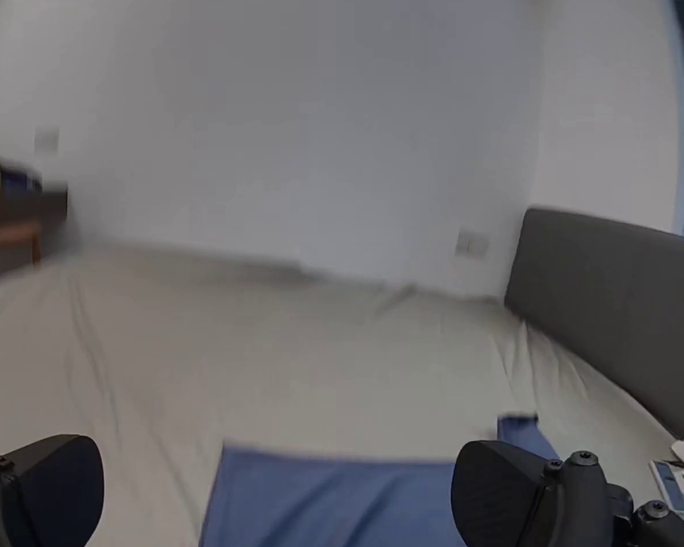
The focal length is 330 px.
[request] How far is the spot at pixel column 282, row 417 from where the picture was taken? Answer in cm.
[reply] 50.8 centimeters
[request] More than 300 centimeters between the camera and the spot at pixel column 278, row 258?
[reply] no
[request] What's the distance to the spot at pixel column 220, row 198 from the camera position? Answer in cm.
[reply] 133.5 centimeters
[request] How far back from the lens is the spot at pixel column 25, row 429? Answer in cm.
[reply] 27.8 centimeters
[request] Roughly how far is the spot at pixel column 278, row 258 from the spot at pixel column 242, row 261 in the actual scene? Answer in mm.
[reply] 162 millimeters
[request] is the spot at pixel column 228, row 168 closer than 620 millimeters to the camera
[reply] no
